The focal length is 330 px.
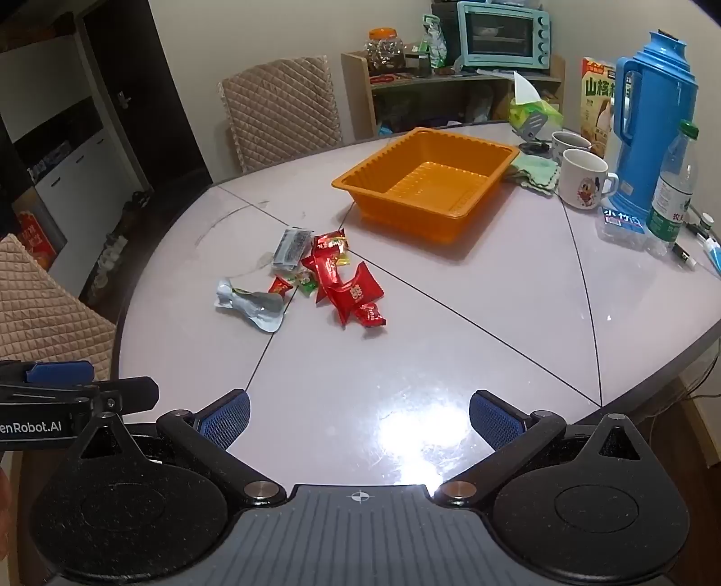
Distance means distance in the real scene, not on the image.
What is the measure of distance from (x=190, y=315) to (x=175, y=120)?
9.487ft

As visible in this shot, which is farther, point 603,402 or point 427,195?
point 427,195

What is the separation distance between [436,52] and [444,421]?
1.444m

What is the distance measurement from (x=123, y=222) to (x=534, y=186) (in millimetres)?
2922

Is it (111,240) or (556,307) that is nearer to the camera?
(556,307)

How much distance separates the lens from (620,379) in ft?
0.934

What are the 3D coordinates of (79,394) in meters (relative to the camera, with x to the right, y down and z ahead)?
(-0.126, 0.037, 0.109)

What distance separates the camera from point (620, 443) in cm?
6.5

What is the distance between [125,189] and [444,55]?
2.833 m

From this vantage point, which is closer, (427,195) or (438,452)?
(438,452)

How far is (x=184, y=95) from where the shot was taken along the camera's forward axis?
1.125 m

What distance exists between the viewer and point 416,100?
53.97 inches

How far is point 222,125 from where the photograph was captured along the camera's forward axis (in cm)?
128.9

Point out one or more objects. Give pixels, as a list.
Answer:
- green label [671, 189]
- mint-green toaster oven [503, 33]
- tall blue plastic thermos jug [653, 121]

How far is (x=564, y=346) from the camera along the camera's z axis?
12.81 inches

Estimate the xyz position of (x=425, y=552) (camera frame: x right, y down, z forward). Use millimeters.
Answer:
(10, 37, 42)

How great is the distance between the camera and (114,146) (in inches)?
85.83

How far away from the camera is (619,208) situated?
45.4cm
